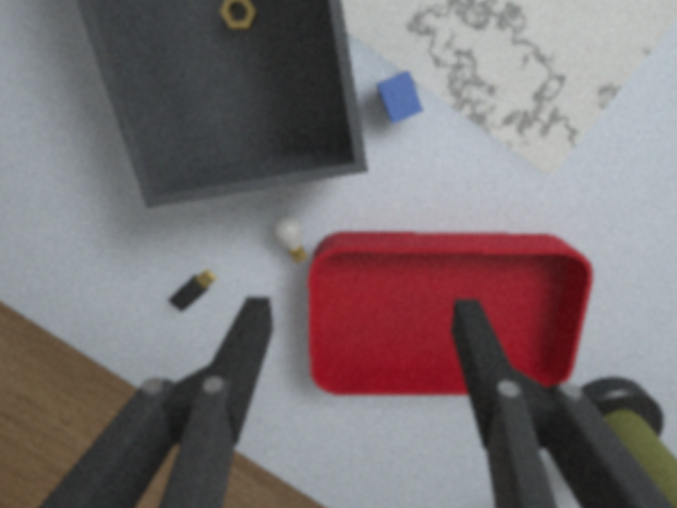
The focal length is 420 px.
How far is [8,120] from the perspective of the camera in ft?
1.019

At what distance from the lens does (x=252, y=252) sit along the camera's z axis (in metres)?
0.347

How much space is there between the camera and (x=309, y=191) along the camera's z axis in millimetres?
325

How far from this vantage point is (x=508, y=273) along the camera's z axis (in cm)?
34.5

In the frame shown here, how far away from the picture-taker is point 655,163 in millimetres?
310

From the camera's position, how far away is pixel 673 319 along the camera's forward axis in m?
0.362

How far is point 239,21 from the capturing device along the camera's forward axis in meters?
0.276

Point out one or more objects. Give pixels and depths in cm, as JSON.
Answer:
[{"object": "block", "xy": [399, 97], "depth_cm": 27.5}, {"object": "tray", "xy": [410, 307], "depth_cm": 36.0}, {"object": "bulb", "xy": [289, 236], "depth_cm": 31.6}, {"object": "plug", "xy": [193, 289], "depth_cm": 34.9}, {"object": "nut", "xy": [229, 8], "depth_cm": 26.7}]

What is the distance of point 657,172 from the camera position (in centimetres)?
31.2
